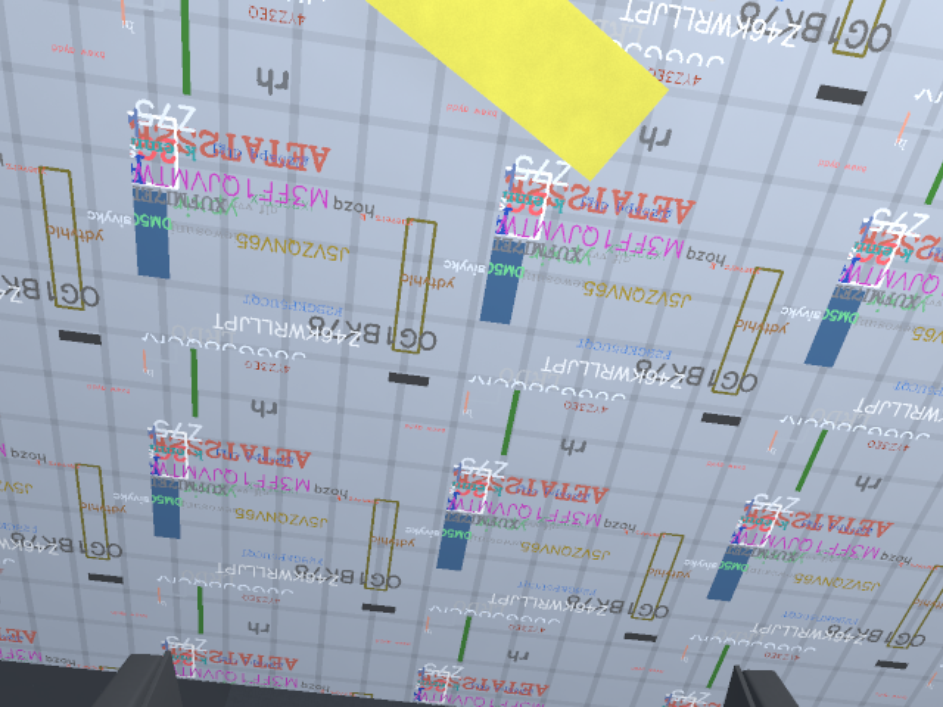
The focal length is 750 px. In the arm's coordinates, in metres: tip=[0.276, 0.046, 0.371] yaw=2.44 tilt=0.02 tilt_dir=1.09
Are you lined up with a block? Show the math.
Block: pixel (538, 69)
Where the gripper would land: (461, 156)
Error right in the picture: about 0.034 m
Error up in the picture: about 0.055 m
Picture right, in the arm's axes = (cos(yaw), sin(yaw)) = (cos(2.44), sin(2.44)) = (-0.764, 0.645)
Picture up, in the arm's axes = (-sin(yaw), cos(yaw)) = (-0.645, -0.764)
Move = error right * picture right + error up * picture up = 0.034 * (-0.764, 0.645) + 0.055 * (-0.645, -0.764) = (-0.061, -0.020) m
Goal = tip + move = (0.276, 0.046) + (-0.061, -0.020) = (0.215, 0.026) m
Length of the move = sqrt((-0.061)^2 + (-0.020)^2) = 0.064 m
Lined up (within 0.02 m)? 0.064 >= 0.02, so no
